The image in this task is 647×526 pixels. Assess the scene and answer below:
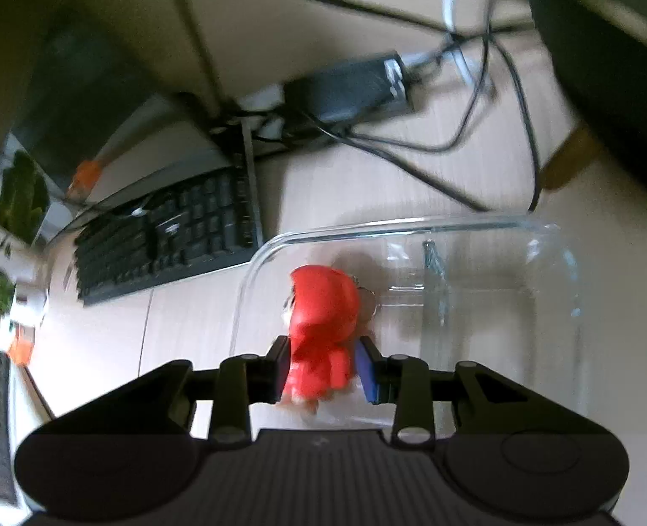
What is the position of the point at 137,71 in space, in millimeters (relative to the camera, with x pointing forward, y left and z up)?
(135, 108, 112)

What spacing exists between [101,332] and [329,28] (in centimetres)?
55.1

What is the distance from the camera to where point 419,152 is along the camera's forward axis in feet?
0.769

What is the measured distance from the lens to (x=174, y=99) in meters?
0.158

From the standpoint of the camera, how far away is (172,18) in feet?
0.705

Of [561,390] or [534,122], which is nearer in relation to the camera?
[561,390]

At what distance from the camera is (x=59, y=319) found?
0.617 m

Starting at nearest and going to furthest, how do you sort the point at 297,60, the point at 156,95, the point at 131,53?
1. the point at 131,53
2. the point at 156,95
3. the point at 297,60

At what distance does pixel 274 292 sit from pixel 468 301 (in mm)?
154

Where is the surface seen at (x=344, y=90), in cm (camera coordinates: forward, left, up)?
(23.7, -1.8, 14.6)

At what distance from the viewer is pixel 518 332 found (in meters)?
0.159

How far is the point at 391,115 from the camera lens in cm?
25.0

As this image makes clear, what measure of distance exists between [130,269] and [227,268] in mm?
161

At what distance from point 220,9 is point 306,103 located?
0.137 meters

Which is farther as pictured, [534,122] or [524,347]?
[534,122]

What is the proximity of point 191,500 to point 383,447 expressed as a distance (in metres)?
0.035

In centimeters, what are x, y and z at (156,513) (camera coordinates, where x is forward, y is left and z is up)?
(3.1, 2.5, -3.7)

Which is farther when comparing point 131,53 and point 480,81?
point 480,81

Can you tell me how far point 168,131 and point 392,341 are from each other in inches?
8.19

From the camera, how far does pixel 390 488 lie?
40 mm

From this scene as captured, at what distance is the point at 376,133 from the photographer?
0.260 m

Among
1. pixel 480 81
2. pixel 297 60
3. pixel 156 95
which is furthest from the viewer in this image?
pixel 297 60

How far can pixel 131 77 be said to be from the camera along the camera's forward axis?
13.8 cm
